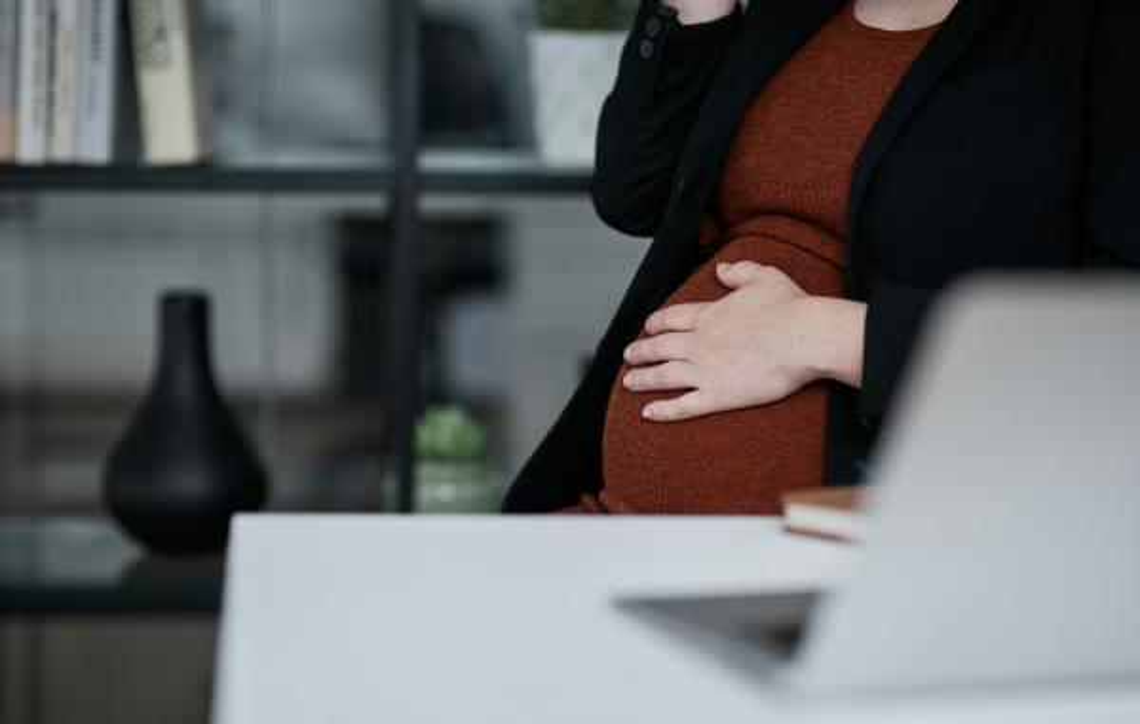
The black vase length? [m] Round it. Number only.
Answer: 0.3
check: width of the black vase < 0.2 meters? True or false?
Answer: true
